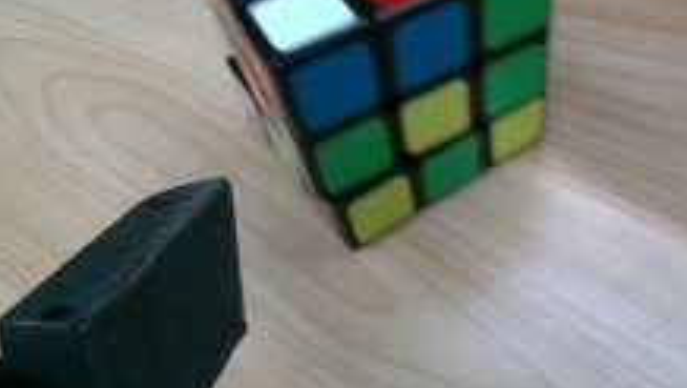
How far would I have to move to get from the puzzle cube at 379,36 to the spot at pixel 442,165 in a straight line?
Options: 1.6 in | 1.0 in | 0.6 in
1.6 in
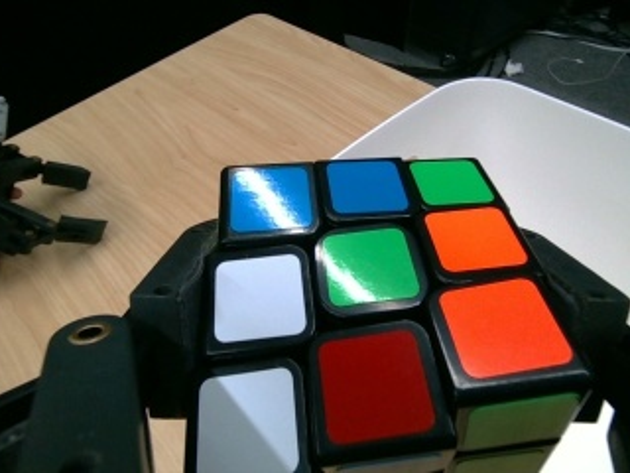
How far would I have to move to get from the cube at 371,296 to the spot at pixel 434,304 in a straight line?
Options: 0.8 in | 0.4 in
0.4 in
